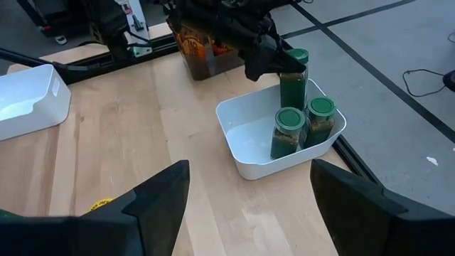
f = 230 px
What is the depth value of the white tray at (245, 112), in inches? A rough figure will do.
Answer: 18 in, roughly.
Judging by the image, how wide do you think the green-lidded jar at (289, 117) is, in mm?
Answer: Approximately 39 mm.
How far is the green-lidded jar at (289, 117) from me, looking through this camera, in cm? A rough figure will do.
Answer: 35 cm, roughly.
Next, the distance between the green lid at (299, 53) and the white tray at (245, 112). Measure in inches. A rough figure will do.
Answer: approx 6 in
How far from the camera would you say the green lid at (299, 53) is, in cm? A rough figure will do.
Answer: It's about 38 cm away.
